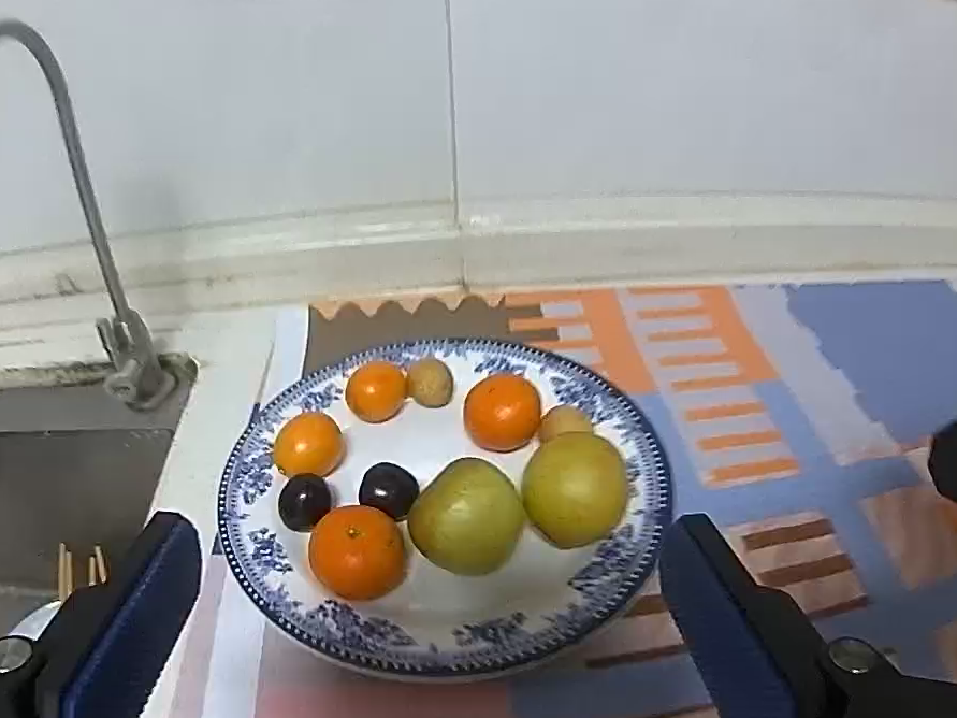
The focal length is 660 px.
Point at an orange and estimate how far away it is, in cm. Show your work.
Pixel: (357, 551)
Edges: (308, 553), (406, 553)
Apparent size = 406 - 308 = 98 px
Actual size ≈ 4.0 cm
Distance from the camera = focal length × actual size / apparent size = 660 × 4.0 / 98 = 26.9 cm
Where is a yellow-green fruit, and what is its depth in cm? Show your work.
Pixel: (577, 478)
Edges: (553, 439), (598, 539)
Apparent size = √((598 - 553)² + (539 - 439)²) = 110 px
Actual size ≈ 4.7 cm
Distance from the camera = focal length × actual size / apparent size = 660 × 4.7 / 110 = 28.2 cm
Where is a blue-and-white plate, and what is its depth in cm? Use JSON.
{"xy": [446, 625], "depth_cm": 24.8}
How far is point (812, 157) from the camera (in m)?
0.437
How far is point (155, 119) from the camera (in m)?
0.403
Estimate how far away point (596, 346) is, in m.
0.407
